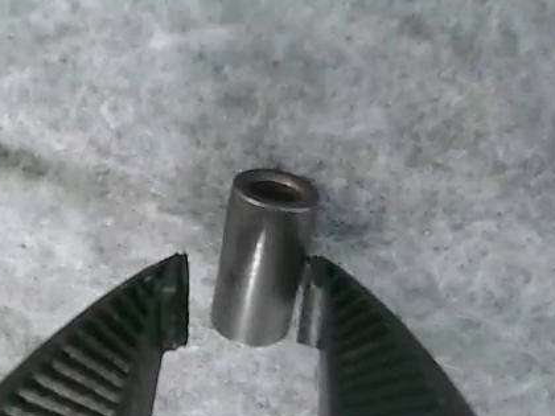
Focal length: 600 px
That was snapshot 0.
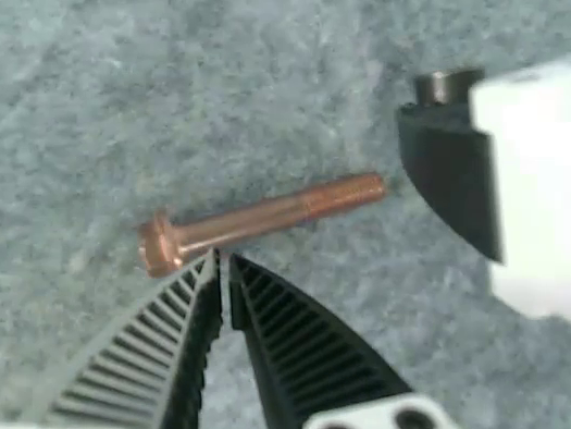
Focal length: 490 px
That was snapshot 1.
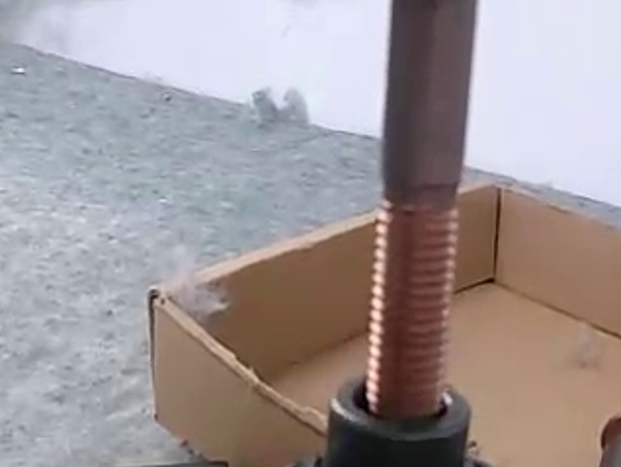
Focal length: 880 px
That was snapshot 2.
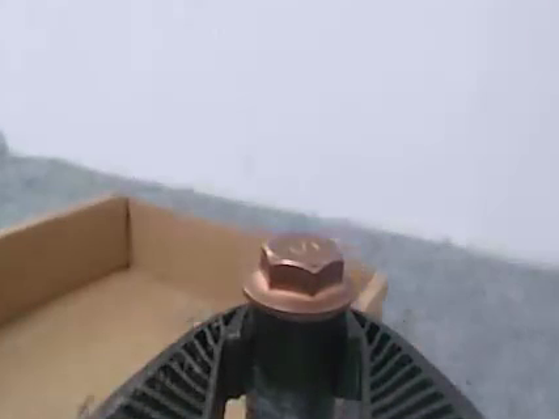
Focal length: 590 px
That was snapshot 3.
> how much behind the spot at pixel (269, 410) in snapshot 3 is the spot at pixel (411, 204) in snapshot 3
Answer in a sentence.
That's about 314 millimeters.
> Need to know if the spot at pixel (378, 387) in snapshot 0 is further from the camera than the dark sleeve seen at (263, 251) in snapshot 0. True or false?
false
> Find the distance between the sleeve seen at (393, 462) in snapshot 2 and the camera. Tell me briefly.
112 millimeters, roughly.
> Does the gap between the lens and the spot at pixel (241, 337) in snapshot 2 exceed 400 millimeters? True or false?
false
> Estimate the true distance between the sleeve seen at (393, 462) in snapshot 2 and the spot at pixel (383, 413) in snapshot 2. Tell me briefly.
About 7 millimeters apart.
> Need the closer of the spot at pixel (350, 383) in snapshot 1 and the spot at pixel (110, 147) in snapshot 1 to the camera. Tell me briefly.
The spot at pixel (350, 383) in snapshot 1, it seems.
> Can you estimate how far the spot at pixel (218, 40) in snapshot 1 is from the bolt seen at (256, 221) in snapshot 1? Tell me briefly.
57 millimeters or so.
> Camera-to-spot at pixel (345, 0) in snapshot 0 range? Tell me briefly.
113 millimeters.
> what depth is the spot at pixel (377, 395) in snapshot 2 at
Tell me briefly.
Roughly 115 millimeters from the viewpoint.
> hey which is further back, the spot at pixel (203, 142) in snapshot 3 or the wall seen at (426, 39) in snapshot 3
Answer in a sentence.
The spot at pixel (203, 142) in snapshot 3 lies farther out.
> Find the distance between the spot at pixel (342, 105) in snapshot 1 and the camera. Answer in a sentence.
It's 159 millimeters away.
